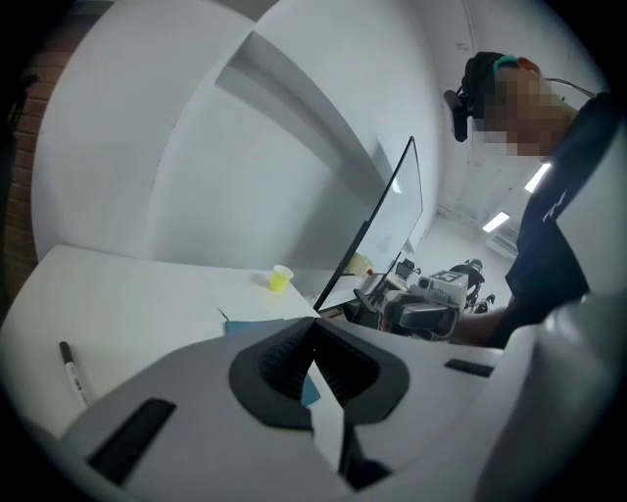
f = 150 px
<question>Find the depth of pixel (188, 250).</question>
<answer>around 0.496 m</answer>
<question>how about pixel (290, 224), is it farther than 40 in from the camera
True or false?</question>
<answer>false</answer>
